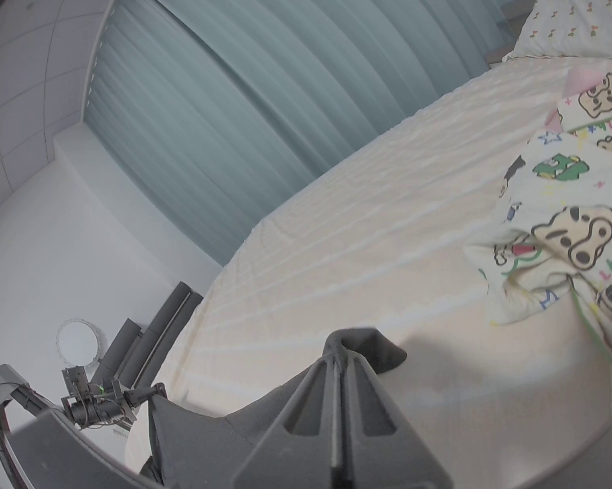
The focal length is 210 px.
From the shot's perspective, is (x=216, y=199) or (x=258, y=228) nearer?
(x=258, y=228)

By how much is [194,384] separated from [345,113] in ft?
4.463

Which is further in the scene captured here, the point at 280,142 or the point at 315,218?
the point at 280,142

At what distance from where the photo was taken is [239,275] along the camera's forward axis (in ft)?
2.488

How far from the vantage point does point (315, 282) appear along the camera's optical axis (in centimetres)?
34.1

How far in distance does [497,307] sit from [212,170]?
1.874 m

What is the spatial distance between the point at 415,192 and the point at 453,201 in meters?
0.089

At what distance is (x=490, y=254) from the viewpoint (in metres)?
0.106

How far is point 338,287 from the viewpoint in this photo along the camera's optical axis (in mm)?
284

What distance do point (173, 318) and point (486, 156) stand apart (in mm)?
2448

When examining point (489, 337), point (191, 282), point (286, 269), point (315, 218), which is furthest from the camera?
point (191, 282)

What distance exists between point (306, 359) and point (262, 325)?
0.524 ft

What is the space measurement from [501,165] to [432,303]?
0.216 m

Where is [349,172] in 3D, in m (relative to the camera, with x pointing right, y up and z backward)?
(0.150, 0.252, -0.694)

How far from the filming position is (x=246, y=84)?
3.658 feet

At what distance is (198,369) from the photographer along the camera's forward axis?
1.447ft

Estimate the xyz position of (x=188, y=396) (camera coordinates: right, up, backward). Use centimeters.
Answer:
(-28.2, -34.3, -38.2)

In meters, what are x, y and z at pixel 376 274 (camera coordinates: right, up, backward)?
(0.087, -0.038, -0.247)

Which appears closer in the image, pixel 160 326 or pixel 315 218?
pixel 315 218

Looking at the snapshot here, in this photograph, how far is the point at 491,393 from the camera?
8.0 centimetres

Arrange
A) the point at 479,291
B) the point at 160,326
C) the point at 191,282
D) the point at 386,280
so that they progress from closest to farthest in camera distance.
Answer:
the point at 479,291
the point at 386,280
the point at 160,326
the point at 191,282

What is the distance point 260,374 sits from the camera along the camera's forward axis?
0.888 feet

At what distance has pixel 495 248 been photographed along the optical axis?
104 millimetres
